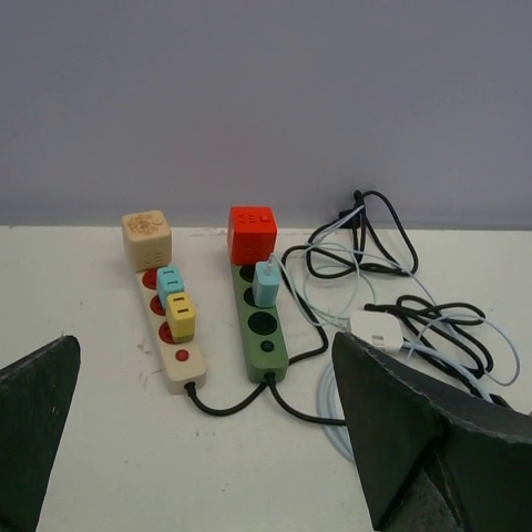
Query: If the camera were level and pointing due south, would the tan wooden cube plug be toward the east or west? Answer in JSON.
Result: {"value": "east"}
Query: If the green socket strip were moved to the opposite side of the gripper, would it then be to the left of the gripper from the camera's view? Answer in JSON.
Result: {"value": "yes"}
Query: After a 180-degree roll of the camera about its lens axis, is the green socket strip pictured to the left or right of the tan wooden cube plug? Answer in JSON.
Result: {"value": "left"}
Query: Reading the photo row by row from the top, which of the tan wooden cube plug or the green socket strip would you reach first? Answer in JSON.
Result: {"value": "the tan wooden cube plug"}
